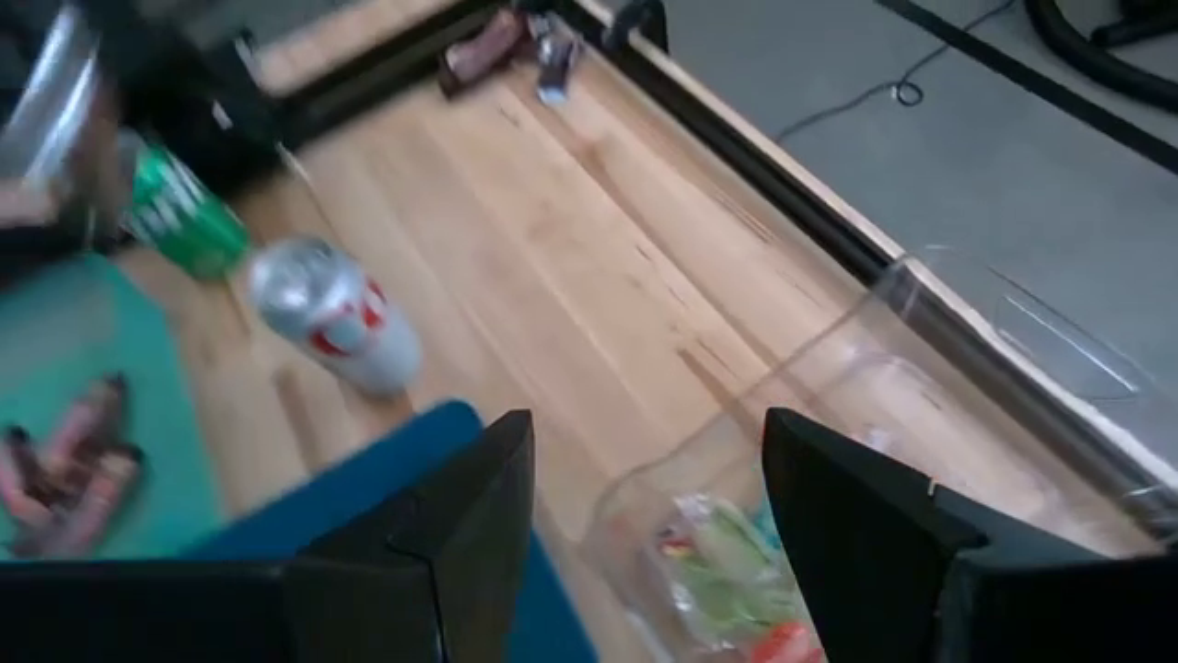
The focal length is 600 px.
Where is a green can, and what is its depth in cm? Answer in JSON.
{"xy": [181, 221], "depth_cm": 46.2}
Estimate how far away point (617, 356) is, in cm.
43.7
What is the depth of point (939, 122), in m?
1.577
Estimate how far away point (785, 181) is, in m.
0.473
